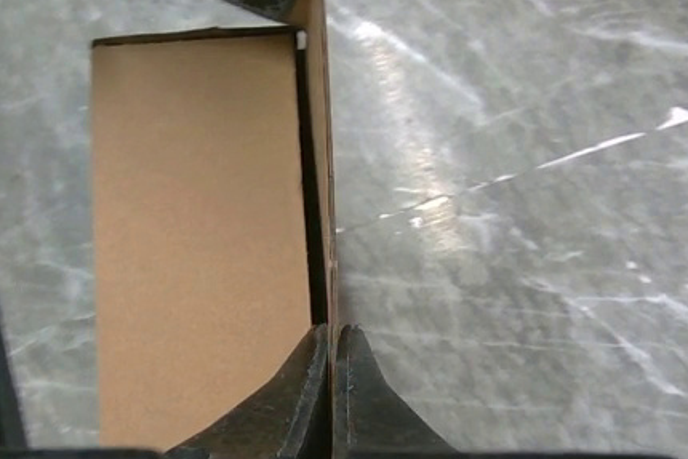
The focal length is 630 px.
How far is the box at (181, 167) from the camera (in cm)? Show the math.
Real size ≈ 6.8 cm
Opposite edges: (94, 170), (330, 162)
Apparent size = √((330 - 94)² + (170 - 162)²) = 236 px
Distance from the camera = focal length · real size / apparent size = 630 · 6.8 / 236 = 18.2 cm
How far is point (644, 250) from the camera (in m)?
0.349
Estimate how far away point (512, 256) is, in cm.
35.5
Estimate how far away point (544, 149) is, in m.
0.360
